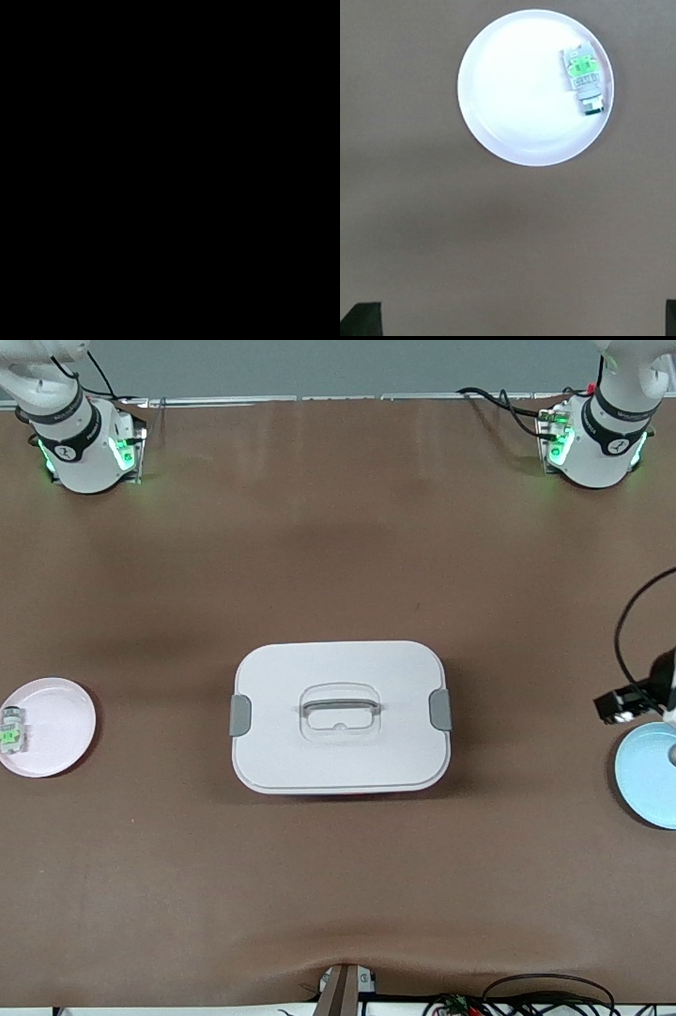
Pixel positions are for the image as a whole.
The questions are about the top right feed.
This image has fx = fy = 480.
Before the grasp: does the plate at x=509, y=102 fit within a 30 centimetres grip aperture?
yes
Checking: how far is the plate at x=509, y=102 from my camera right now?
roughly 58.4 centimetres
